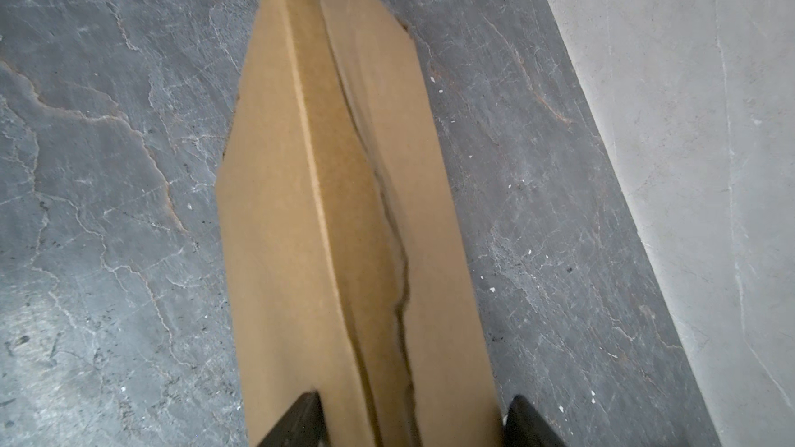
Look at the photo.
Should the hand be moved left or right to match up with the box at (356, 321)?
left
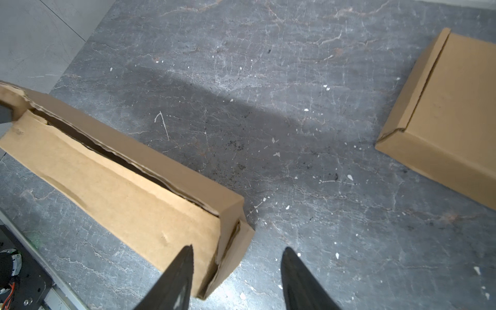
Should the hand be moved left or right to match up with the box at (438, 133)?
right
